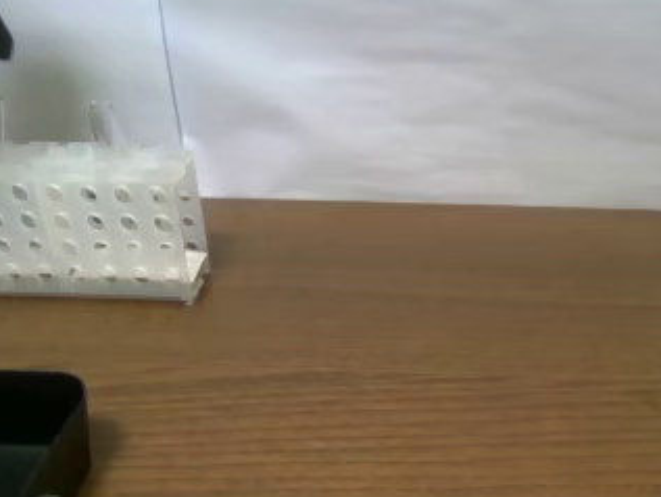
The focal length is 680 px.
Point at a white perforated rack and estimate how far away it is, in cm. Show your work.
Position in the image: (44, 218)
Endpoints: (51, 293), (54, 144)
Apparent size = √((54 − 51)² + (293 − 144)²) = 149 px
Physical size ≈ 9.9 cm
Distance = focal length × physical size ÷ apparent size = 680 × 9.9 ÷ 149 = 45.2 cm
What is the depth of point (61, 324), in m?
0.442
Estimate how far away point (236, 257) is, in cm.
52.5
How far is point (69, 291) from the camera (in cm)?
46.4
